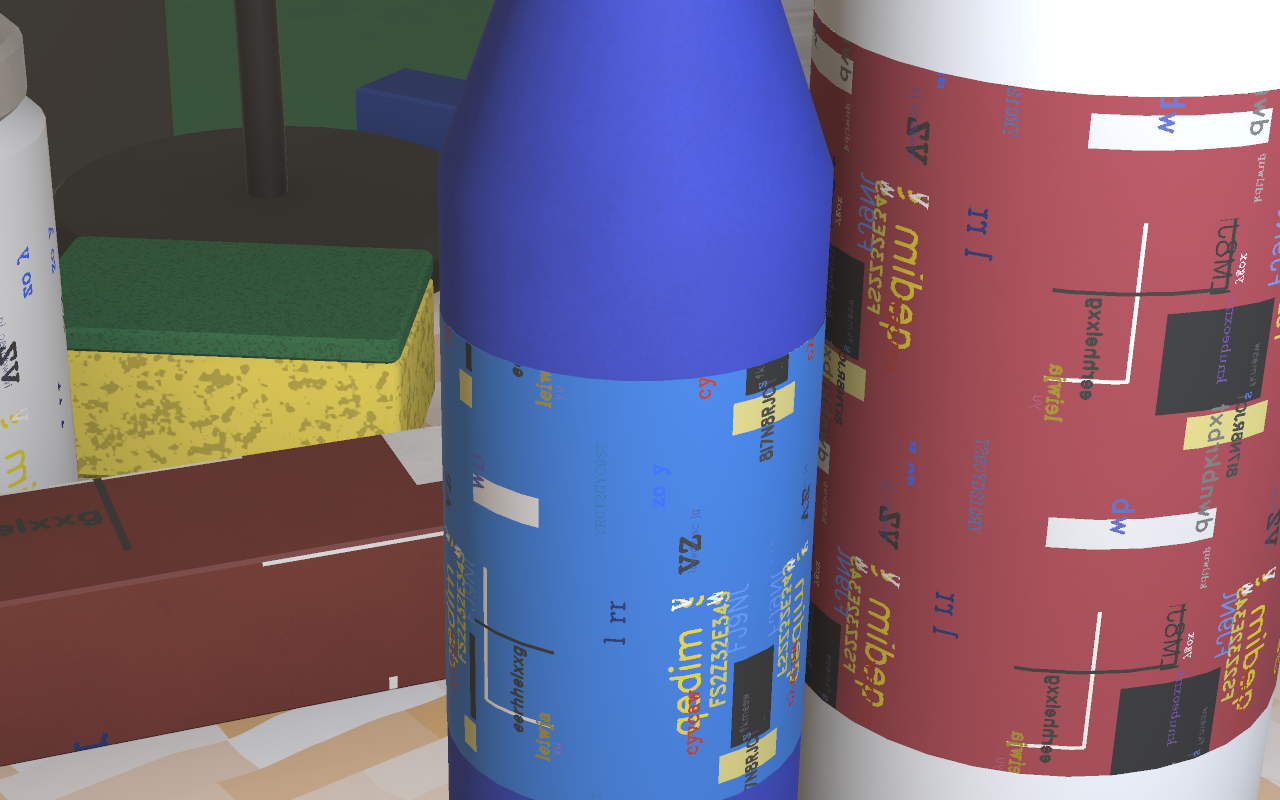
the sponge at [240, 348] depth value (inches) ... 21.1
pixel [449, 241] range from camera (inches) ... 13.5
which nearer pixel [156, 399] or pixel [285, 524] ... pixel [285, 524]
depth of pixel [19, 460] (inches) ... 19.1
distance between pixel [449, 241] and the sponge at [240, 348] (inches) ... 8.0
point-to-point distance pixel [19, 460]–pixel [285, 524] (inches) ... 2.6
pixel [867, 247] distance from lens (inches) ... 14.1
